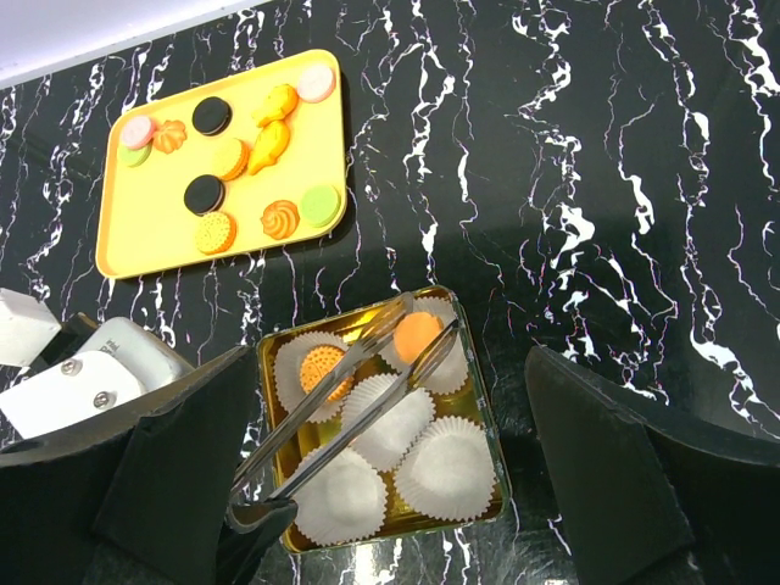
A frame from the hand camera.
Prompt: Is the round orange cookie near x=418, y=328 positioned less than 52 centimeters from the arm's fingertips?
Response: yes

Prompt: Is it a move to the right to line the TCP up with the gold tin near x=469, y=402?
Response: yes

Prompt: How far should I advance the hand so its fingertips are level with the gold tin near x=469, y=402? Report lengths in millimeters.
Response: Estimated 94 millimeters.

